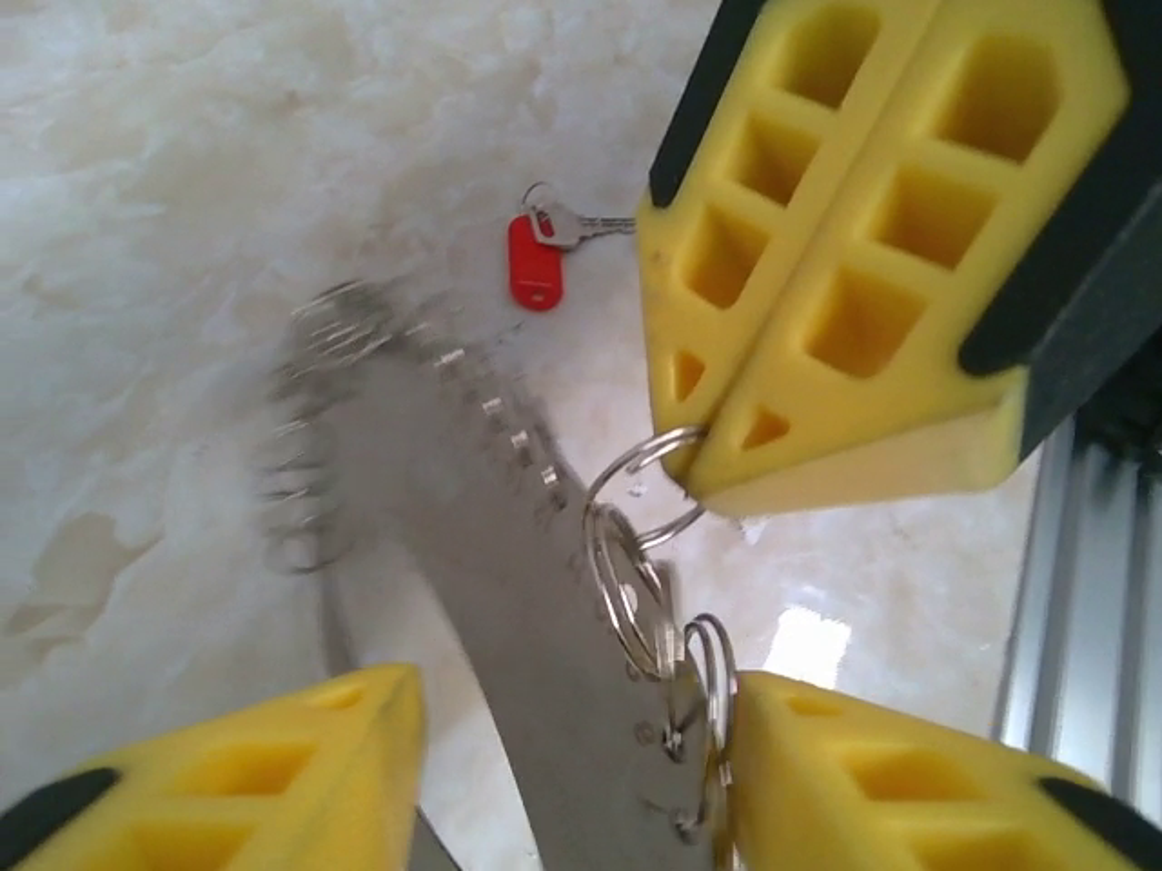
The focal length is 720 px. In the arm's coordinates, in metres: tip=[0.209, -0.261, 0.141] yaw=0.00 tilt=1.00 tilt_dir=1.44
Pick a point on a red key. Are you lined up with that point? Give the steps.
Red key: at (534, 264)
Where the gripper would land if lowered straight down: (484, 785)
Error right in the picture ≈ 0.006 m
Error up in the picture ≈ 0.193 m
Picture right, in the arm's axes = (cos(yaw), sin(yaw)) = (cos(0.00), sin(0.00)) = (1.000, 0.000)
Picture up, in the arm's axes = (-sin(yaw), cos(yaw)) = (0.000, 1.000)
Move = error right × picture right + error up × picture up = 0.006 × (1.000, 0.000) + 0.193 × (0.000, 1.000) = (0.006, 0.193) m
New position = tip + move = (0.209, -0.261) + (0.006, 0.193) = (0.215, -0.068) m
Distance to move = √(0.006² + 0.193²) = 0.193 m
Lined up (within 0.02 m)? 0.193 ≥ 0.02, so no
